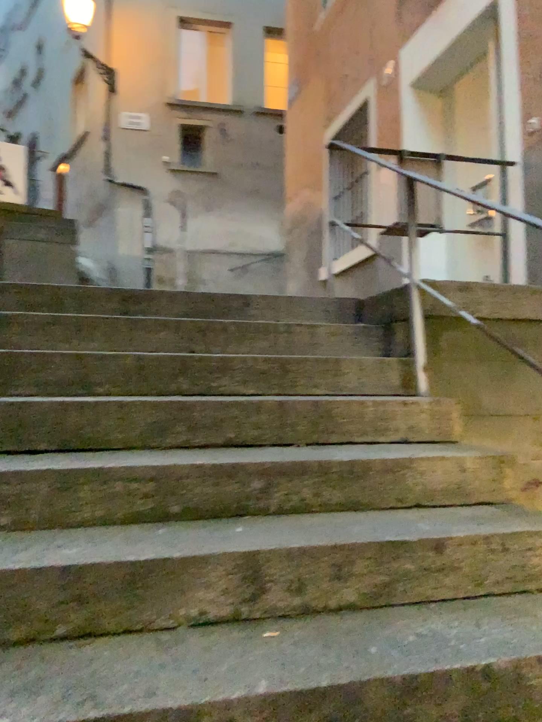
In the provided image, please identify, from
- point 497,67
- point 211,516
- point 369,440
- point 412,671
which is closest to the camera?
point 412,671

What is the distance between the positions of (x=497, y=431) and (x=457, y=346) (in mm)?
409

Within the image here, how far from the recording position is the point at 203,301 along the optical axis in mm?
2982

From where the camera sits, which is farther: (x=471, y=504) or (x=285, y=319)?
(x=285, y=319)

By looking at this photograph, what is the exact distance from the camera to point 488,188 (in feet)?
12.2

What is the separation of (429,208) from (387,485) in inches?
125

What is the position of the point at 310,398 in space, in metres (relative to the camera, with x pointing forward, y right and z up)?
(2.20, 0.15, -0.16)

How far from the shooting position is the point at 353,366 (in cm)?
264

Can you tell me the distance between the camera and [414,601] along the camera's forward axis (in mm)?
1524

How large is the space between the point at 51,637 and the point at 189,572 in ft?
1.04

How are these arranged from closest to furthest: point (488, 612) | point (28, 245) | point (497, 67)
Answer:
point (488, 612) < point (497, 67) < point (28, 245)

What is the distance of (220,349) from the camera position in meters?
2.63

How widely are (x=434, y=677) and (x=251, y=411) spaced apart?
3.54 ft

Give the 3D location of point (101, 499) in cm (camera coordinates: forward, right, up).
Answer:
(162, -46, -40)

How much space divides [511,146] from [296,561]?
3.09 metres

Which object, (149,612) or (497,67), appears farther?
(497,67)

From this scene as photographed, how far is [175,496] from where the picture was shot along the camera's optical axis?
5.49 feet

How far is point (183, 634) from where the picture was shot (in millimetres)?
1317

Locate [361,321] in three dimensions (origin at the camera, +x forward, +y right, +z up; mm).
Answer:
(2902, 446, 154)

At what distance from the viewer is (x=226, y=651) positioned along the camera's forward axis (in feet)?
4.05

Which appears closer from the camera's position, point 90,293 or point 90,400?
point 90,400

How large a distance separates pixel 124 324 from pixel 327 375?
0.93m

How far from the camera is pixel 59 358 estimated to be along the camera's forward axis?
2.30 metres
